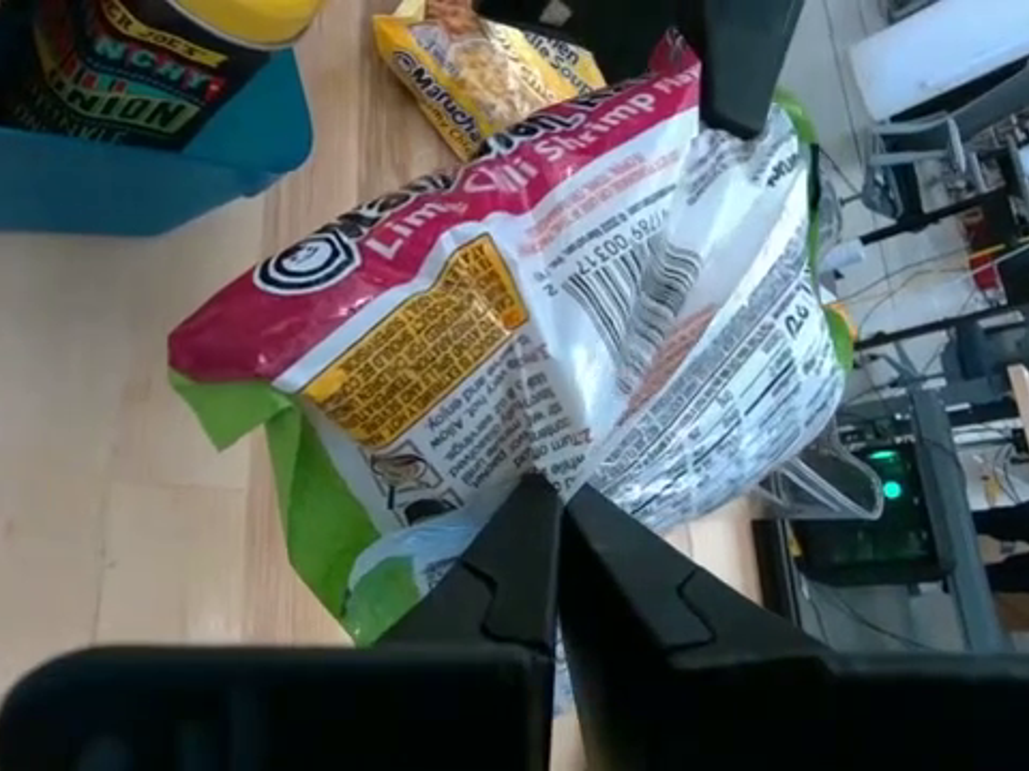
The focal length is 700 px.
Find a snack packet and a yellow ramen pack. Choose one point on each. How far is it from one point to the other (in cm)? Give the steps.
Snack packet: at (547, 318), depth ~ 10.6 cm
Yellow ramen pack: at (481, 71), depth ~ 32.9 cm
Offset across the image ~ 14.0 cm
Depth offset = 32.9 - 10.6 = 22.3 cm
Straight-line distance = sqrt(offset across the image**2 + depth offset**2) = sqrt(14.0**2 + 22.3**2) = 26.3 cm
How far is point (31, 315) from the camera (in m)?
0.200
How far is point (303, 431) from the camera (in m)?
0.105
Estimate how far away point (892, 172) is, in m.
3.916
